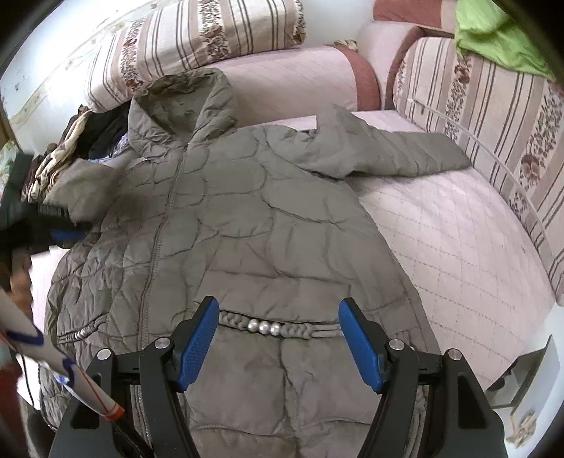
1. Point to the pink quilted bed.
(441,247)
2. Is an olive quilted jacket visible?
Yes.
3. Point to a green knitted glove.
The camera can't see the green knitted glove from here.
4. distance camera the spot at (136,175)
389 mm.
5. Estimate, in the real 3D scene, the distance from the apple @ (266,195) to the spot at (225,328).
I don't see the apple anywhere in the frame.
